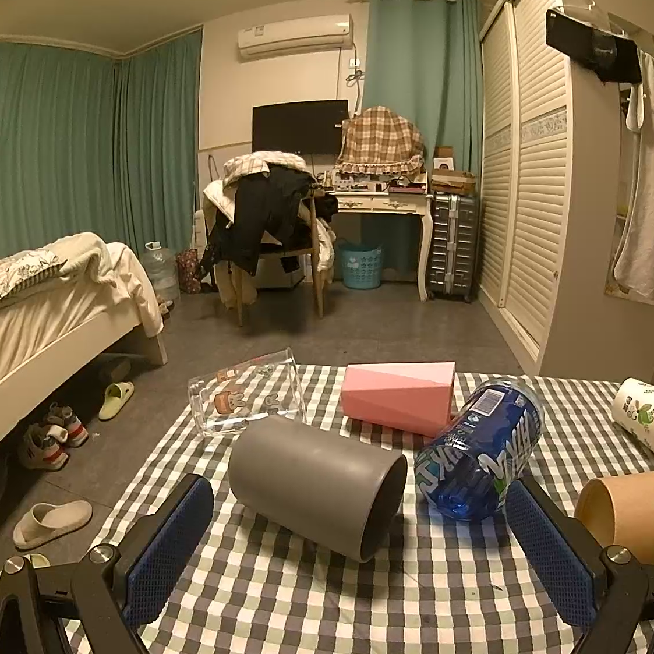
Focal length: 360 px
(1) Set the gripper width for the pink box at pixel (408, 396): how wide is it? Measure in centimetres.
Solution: Maybe 6 centimetres.
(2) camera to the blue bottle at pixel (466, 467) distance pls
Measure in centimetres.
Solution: Close to 21 centimetres.
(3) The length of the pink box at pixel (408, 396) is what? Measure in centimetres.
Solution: I'd say 10 centimetres.
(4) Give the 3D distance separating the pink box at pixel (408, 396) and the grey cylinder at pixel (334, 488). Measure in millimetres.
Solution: About 132 millimetres.
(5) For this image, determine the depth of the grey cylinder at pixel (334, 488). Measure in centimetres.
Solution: Depth: 18 centimetres.
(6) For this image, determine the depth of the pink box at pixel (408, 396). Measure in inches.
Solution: Around 12 inches.
